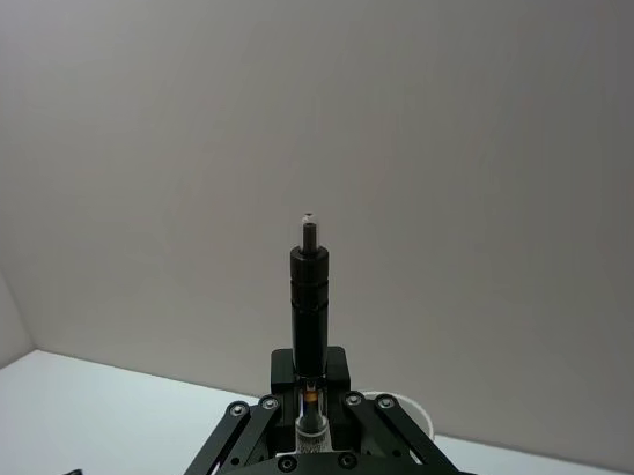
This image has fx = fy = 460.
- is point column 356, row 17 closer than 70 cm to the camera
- Yes
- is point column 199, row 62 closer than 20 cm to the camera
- No
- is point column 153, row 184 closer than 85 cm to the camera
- Yes
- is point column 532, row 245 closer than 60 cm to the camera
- Yes
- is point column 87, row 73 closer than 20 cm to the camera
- No
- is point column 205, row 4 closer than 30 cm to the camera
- No
